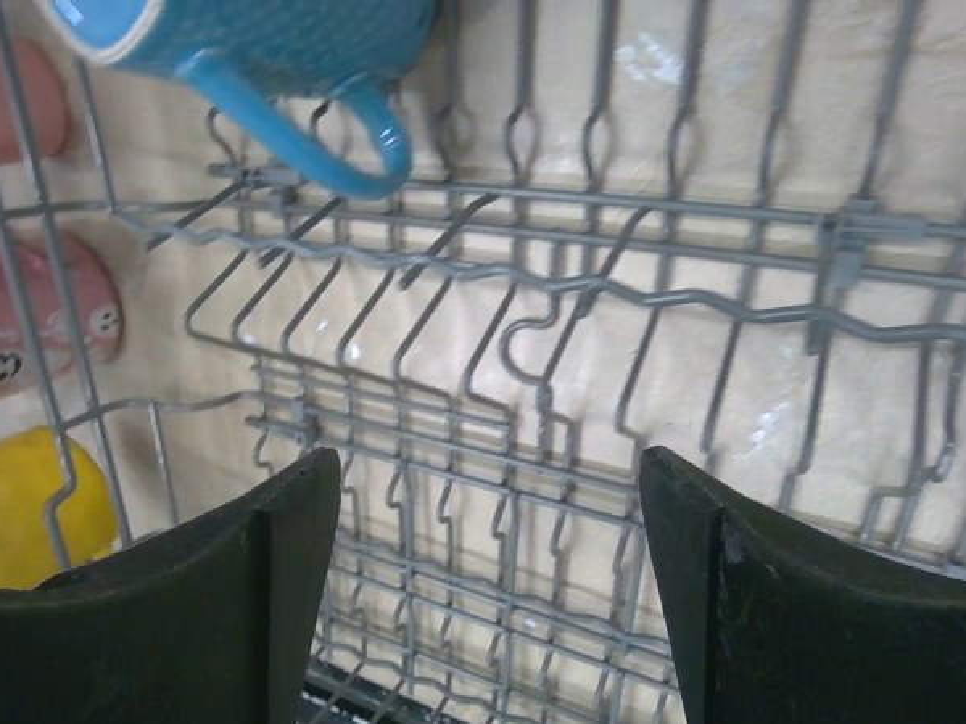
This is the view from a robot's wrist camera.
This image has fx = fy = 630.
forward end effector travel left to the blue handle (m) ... 0.093
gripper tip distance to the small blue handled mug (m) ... 0.131
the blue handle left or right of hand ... left
